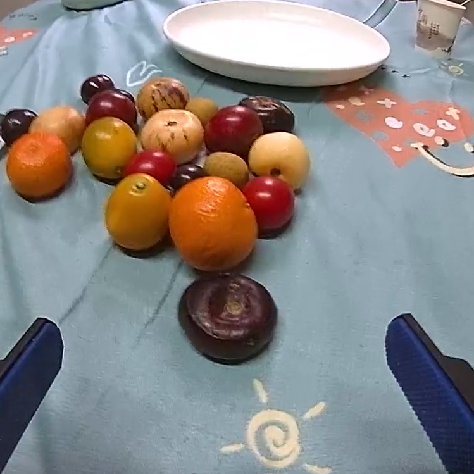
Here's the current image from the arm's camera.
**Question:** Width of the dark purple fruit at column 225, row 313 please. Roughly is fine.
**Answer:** About 0.04m.

